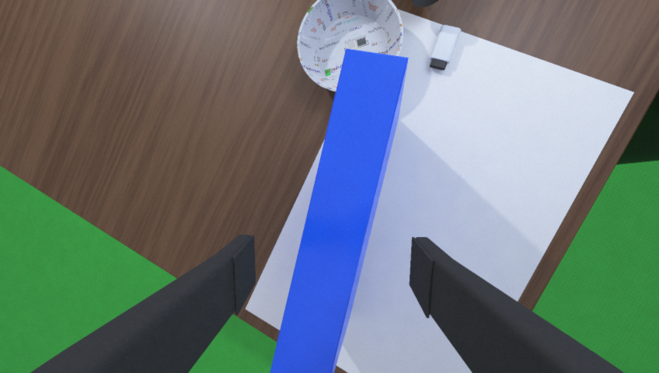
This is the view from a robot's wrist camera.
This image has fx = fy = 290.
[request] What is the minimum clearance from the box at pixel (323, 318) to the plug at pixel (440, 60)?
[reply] 6.0 centimetres
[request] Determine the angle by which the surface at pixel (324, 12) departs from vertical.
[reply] 26 deg
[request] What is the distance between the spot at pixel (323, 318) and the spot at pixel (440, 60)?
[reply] 26.3 centimetres
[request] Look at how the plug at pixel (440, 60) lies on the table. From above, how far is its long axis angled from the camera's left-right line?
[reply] 71 deg
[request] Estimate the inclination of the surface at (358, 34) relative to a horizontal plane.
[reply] 0 deg
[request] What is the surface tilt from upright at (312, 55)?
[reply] 29 deg
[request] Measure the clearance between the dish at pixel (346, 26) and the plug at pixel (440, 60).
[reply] 3.5 centimetres
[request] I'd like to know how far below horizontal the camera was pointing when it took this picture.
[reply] 79 deg
